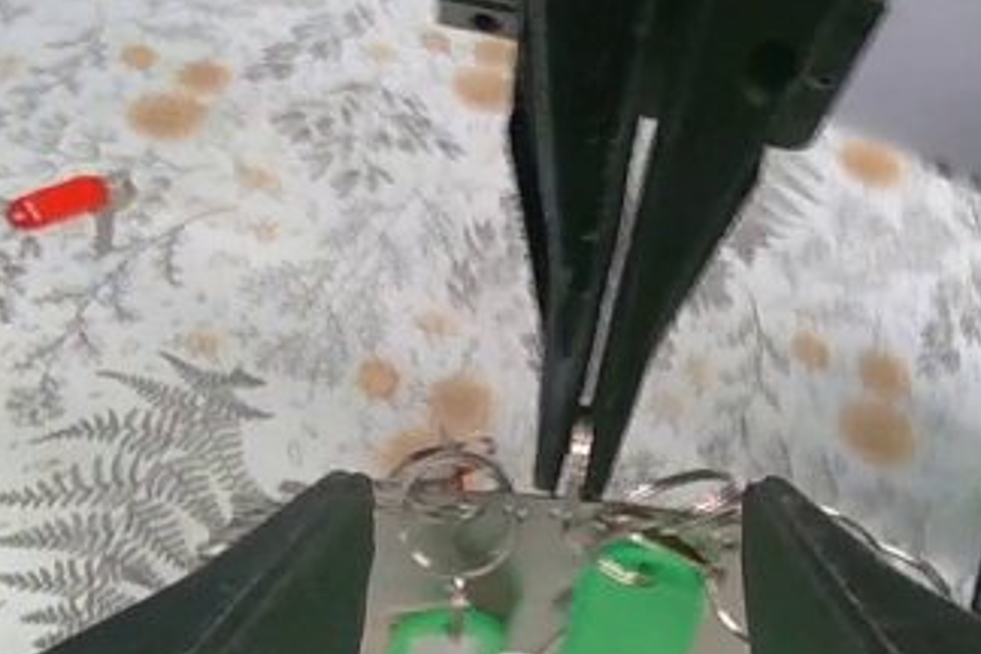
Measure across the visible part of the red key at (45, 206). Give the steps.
True size: about 5.0 cm
Edges: (7, 218), (111, 187)
Size in pixels = sqrt((111 - 7)^2 + (218 - 187)^2) = 109 px
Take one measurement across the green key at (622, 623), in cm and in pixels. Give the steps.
True size: about 2.1 cm
Edges: (569, 606), (687, 645)
Size in pixels = sqrt((687 - 569)^2 + (645 - 606)^2) = 124 px
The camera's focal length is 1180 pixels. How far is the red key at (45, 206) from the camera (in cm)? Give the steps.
Distance = focal length * true size / size in pixels = 1180 * 5.0 / 109 = 54.1 cm
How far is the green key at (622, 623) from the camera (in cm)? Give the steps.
Distance = focal length * true size / size in pixels = 1180 * 2.1 / 124 = 20.0 cm
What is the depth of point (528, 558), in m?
0.203
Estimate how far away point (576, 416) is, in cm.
19.6
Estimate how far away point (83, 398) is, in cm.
49.9
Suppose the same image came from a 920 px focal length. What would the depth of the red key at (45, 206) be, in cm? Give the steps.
Distance = focal length * true size / size in pixels = 920 * 5.0 / 109 = 42.2 cm
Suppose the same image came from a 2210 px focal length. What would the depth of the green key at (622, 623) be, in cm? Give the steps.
Distance = focal length * true size / size in pixels = 2210 * 2.1 / 124 = 37.4 cm
